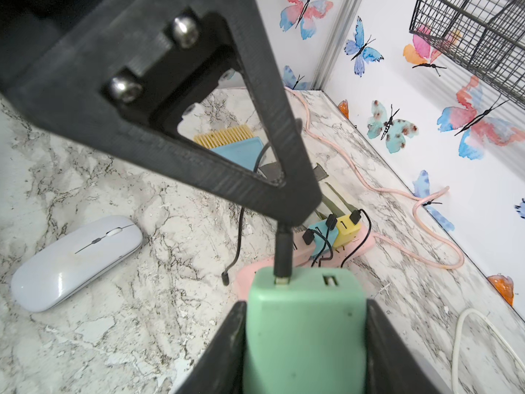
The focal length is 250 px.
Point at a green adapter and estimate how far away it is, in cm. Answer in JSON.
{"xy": [305, 317], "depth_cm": 7.7}
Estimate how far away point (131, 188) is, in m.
0.353
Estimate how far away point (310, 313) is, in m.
0.077
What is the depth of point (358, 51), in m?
0.677
